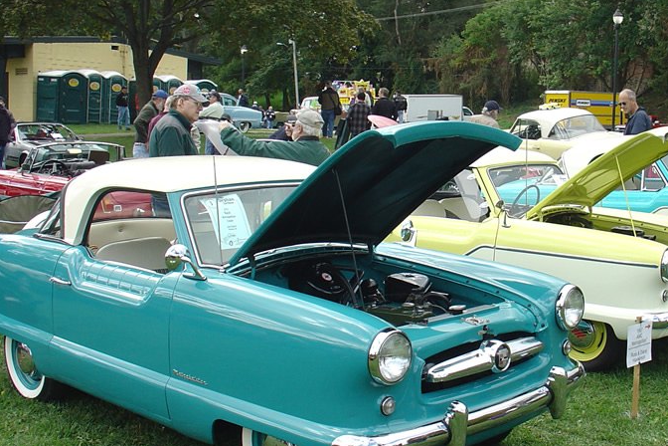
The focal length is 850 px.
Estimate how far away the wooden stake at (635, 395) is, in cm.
529.9
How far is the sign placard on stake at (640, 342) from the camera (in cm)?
513.3
